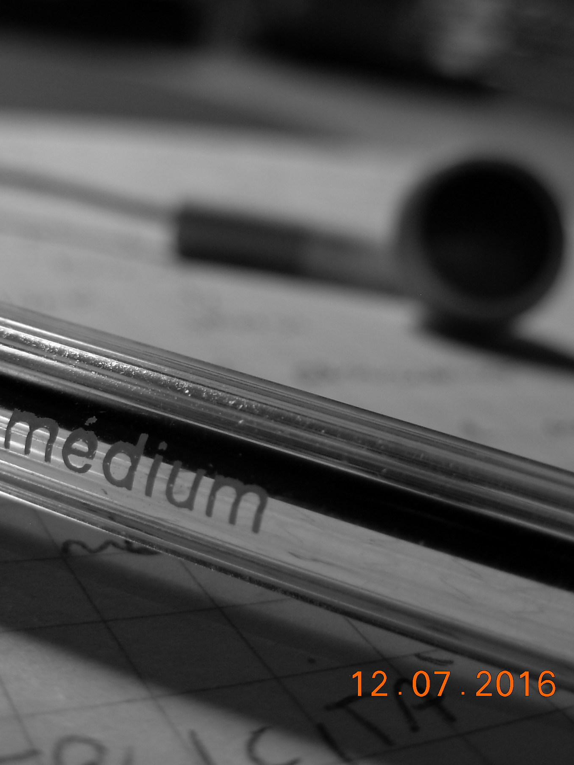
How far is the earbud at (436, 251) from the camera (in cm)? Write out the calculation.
Opposite edges: (176, 243), (565, 243)
Actual size ≈ 3.8 cm
Size in pixels = 565 - 176 = 389 px
Focal length ≈ 1120 px
Distance from the camera = focal length * actual size / size in pixels = 1120 * 3.8 / 389 = 10.9 cm
